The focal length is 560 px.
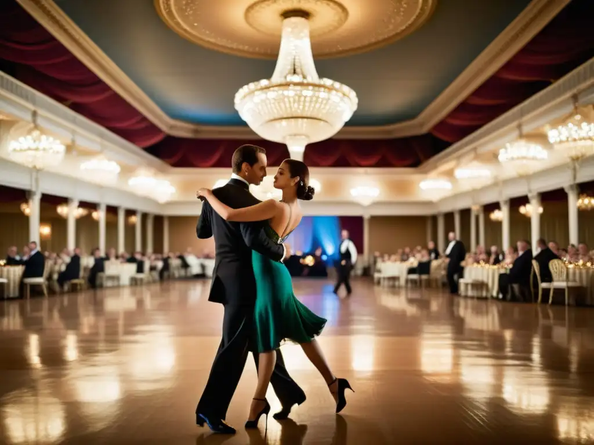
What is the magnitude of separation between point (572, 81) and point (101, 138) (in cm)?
1164

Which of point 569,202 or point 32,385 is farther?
point 569,202

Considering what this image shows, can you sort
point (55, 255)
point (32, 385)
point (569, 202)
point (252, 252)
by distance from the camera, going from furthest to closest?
point (55, 255)
point (569, 202)
point (32, 385)
point (252, 252)

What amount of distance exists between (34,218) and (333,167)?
39.9ft

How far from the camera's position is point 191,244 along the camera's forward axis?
24.1 meters

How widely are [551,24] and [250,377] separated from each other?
8.04 meters

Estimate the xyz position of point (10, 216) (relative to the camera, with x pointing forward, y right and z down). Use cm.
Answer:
(1986, -1016, -20)

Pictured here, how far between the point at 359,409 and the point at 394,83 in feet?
40.4

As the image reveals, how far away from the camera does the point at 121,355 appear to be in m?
5.11

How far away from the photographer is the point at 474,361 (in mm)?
4797

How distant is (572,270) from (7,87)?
10.8 metres

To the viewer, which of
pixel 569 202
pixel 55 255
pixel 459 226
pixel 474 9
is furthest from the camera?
pixel 459 226

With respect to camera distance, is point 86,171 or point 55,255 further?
point 55,255

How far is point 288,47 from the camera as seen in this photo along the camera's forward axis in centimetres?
870

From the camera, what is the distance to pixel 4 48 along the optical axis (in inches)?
360

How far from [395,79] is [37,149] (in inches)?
333

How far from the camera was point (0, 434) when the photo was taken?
2.85 metres

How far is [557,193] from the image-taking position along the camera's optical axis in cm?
1540

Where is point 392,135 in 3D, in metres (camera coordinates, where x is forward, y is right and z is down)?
(21.44, 3.65, -3.32)

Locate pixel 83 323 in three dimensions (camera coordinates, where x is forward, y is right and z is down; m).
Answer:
(7.60, -2.90, 1.36)

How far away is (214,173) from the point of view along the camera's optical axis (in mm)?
22172

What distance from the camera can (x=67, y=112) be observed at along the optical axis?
13297 millimetres

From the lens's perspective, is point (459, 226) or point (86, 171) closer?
point (86, 171)
